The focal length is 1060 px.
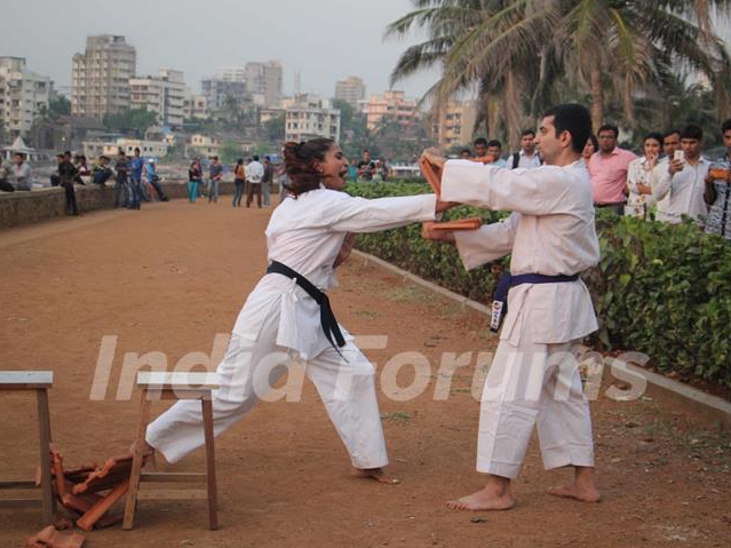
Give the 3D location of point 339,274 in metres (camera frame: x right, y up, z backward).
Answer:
(-0.39, 0.00, -15.52)

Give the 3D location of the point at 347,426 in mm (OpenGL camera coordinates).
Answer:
(-96, -801, -5567)

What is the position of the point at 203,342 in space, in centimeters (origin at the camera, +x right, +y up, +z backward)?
(-147, -62, -954)

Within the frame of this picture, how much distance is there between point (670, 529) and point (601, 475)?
0.95m

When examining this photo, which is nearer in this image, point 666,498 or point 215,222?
point 666,498

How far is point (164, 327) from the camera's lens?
1022cm

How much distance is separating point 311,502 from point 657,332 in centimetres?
368

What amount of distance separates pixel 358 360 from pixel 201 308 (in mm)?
6068

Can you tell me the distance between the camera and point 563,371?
5.27 metres

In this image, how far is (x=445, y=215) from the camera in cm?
1264

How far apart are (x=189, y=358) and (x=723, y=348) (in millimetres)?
4300

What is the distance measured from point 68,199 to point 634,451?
71.0 ft

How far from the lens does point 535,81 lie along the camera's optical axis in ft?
99.0

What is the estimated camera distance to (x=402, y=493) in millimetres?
5511

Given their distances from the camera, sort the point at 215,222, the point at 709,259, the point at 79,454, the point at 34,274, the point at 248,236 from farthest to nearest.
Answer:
the point at 215,222
the point at 248,236
the point at 34,274
the point at 709,259
the point at 79,454

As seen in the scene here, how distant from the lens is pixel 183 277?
13978mm

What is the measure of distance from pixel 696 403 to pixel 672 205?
12.7ft

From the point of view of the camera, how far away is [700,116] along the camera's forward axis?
1582 inches

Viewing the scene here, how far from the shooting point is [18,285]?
12.7 m

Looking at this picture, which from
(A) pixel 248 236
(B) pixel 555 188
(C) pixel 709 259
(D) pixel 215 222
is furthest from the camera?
(D) pixel 215 222

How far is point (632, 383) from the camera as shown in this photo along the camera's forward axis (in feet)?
26.0

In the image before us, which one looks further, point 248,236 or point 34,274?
point 248,236

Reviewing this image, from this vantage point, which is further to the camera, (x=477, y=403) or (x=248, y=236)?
(x=248, y=236)
